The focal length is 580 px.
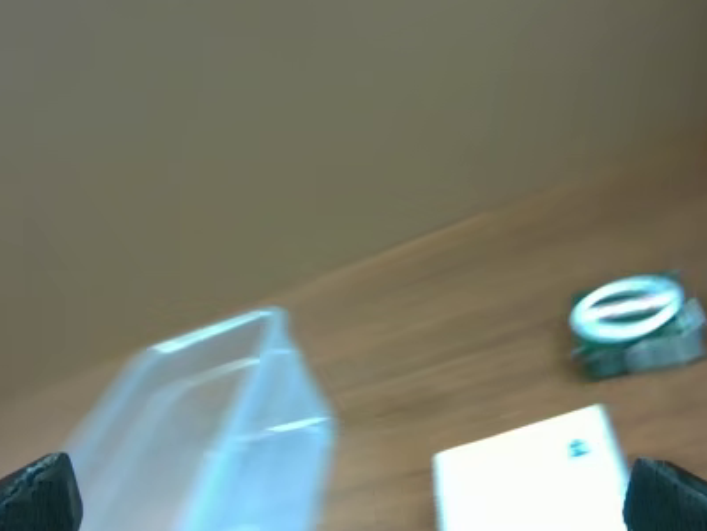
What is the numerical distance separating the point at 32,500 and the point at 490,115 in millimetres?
539

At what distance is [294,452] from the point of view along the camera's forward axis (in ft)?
1.199

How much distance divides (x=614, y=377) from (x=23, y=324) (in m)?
0.706

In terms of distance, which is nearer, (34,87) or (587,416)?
(587,416)

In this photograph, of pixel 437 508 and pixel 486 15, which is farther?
pixel 486 15

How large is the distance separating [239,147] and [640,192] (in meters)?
0.388

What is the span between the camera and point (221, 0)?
20.88 inches

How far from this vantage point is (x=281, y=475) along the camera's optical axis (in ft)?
1.143

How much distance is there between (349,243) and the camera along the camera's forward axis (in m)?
0.640

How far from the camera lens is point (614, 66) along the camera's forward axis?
0.523 meters

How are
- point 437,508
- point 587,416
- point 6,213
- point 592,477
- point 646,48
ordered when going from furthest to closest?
point 6,213 → point 646,48 → point 437,508 → point 587,416 → point 592,477

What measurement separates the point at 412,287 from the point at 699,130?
31.4 cm

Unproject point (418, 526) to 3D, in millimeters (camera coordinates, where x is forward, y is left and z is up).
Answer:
(311, -36, -143)

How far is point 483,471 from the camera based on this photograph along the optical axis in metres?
0.271

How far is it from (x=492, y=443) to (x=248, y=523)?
136 mm

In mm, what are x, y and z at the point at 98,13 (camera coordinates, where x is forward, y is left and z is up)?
(547, 241, 238)

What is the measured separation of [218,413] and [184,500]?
68 millimetres

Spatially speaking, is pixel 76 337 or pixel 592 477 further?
pixel 76 337

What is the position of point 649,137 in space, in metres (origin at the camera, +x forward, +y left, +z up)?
(0.551, -0.289, 0.125)

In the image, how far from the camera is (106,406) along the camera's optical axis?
1.291 ft

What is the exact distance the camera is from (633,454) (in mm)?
285

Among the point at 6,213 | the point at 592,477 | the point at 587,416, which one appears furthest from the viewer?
the point at 6,213

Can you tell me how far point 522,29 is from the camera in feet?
1.693
